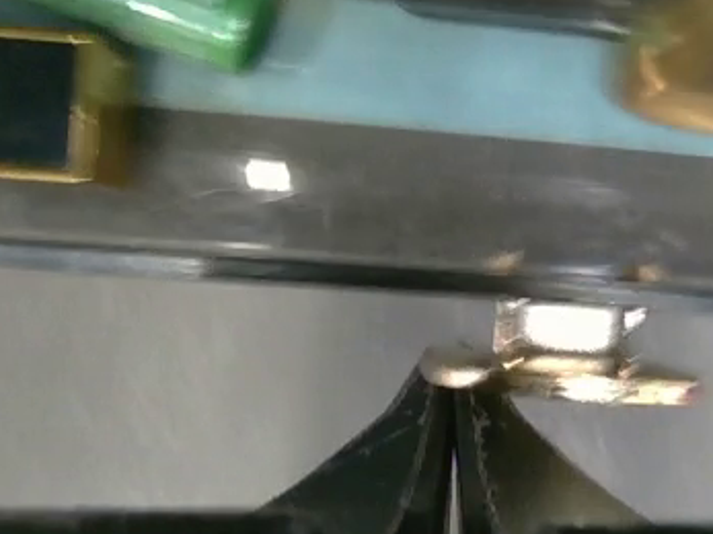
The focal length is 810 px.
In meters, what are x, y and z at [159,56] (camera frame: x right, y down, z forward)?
(-0.036, -0.039, 0.156)

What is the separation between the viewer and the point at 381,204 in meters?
0.156

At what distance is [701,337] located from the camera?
0.512 feet

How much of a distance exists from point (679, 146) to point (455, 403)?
7.7cm

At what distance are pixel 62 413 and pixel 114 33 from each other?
0.231 feet

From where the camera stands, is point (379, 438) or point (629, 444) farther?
point (629, 444)

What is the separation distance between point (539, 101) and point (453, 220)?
2.9cm

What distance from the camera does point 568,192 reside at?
15.6 centimetres

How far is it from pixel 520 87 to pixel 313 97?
0.040 metres

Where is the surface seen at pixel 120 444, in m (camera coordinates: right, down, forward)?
(-0.044, 0.033, 0.159)

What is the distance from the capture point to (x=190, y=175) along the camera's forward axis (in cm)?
15.7

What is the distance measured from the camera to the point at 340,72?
156 millimetres

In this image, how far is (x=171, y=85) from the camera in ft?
0.513

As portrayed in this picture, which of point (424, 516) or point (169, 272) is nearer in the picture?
point (424, 516)

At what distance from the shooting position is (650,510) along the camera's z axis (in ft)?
0.515

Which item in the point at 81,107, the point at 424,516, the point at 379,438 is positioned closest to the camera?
the point at 424,516

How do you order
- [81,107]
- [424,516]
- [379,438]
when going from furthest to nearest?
[81,107] → [379,438] → [424,516]

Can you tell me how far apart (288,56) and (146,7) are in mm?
27

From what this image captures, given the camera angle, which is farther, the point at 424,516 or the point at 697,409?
the point at 697,409

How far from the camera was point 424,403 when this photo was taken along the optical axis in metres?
0.116

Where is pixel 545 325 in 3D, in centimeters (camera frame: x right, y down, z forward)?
(3.6, 1.1, 15.0)

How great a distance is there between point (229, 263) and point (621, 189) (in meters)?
0.078

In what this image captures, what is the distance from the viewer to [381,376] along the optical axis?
0.515ft
